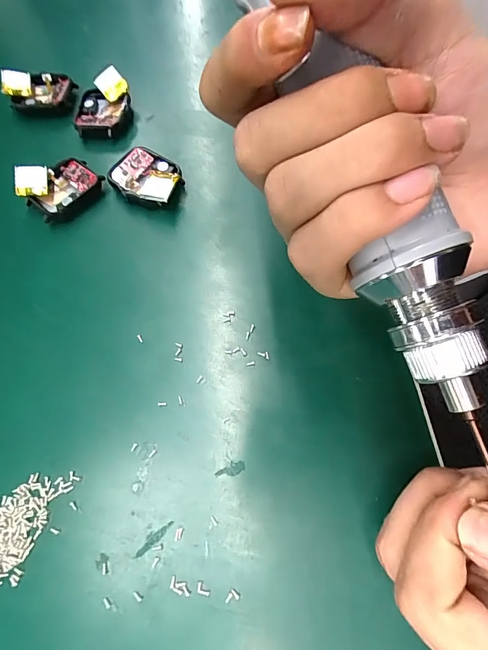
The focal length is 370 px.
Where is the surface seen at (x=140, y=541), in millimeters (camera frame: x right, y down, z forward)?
(-48, 100, 170)

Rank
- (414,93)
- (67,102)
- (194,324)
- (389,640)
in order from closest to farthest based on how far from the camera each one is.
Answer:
(414,93) < (389,640) < (194,324) < (67,102)

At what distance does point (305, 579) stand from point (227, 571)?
0.04 metres

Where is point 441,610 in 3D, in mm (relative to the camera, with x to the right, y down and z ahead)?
(54, 78, 100)

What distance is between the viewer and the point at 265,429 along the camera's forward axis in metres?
0.19

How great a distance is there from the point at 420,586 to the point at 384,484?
0.07 meters

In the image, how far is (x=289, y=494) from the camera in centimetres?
17.6

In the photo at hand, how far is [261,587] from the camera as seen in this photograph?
16.1cm

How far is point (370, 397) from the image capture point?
7.57 inches

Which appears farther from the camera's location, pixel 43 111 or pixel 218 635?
pixel 43 111

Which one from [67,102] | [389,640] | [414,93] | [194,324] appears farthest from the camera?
[67,102]

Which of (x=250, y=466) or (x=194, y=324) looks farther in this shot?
(x=194, y=324)

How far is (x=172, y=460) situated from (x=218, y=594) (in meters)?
0.06

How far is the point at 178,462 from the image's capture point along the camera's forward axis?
0.18 metres

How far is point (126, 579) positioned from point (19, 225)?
0.726 feet

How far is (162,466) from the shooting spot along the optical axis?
18.3cm

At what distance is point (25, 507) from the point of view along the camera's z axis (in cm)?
17.7

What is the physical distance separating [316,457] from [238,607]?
2.83 inches

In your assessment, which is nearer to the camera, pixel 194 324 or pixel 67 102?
pixel 194 324

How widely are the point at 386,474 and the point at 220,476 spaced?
8.0 centimetres

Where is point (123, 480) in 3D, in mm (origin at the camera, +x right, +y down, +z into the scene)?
(-59, 77, 181)

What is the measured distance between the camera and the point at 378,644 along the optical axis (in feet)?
0.50

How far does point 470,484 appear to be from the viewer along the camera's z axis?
115 mm
